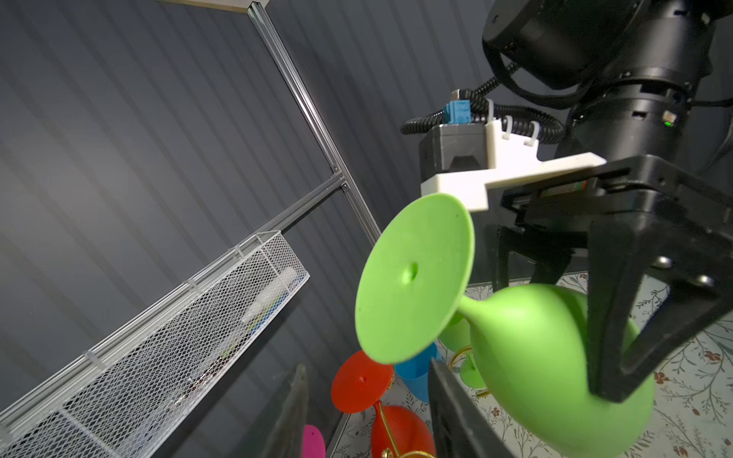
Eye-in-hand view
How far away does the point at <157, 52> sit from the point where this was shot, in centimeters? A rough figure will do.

50

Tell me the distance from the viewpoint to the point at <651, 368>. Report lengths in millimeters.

117

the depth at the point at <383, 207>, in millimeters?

860

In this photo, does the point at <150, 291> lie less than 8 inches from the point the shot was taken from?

No

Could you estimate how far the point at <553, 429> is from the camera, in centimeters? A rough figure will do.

13

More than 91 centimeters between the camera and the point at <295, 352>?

No

